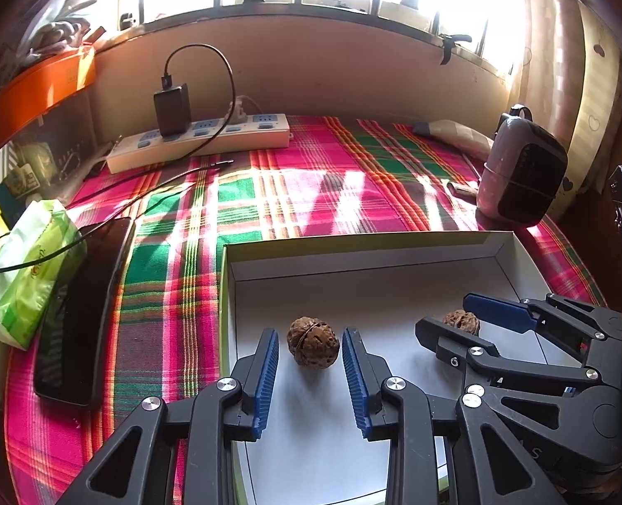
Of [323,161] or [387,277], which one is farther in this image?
[323,161]

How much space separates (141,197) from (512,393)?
0.32m

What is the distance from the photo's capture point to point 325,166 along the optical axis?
278 millimetres

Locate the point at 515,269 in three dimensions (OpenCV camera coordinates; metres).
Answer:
(0.186, 0.012, 0.177)

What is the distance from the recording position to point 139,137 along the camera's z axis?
27.8 cm

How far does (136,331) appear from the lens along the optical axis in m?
0.13

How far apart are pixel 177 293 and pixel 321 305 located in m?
0.10

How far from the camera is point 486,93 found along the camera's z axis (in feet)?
1.38

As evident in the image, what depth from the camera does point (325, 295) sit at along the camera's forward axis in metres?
0.16

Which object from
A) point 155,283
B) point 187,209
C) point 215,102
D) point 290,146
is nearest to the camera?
point 155,283

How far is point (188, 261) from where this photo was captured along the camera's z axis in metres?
0.17

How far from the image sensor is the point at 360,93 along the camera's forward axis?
41.6 centimetres

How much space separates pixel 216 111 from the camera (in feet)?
1.27

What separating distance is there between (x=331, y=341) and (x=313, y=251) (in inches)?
2.35

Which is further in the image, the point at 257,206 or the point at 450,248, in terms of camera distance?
the point at 257,206

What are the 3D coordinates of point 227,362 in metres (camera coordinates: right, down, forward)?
(-0.038, 0.049, 0.103)

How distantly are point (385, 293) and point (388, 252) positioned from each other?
0.092ft

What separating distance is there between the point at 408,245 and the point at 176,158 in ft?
0.93

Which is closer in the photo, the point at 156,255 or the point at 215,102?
the point at 156,255

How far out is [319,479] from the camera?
8.8cm

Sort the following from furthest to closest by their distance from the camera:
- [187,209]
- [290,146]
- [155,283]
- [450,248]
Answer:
[290,146]
[187,209]
[450,248]
[155,283]

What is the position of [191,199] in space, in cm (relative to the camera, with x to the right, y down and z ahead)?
(-11.3, -5.2, 22.1)

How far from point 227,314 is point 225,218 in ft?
0.35
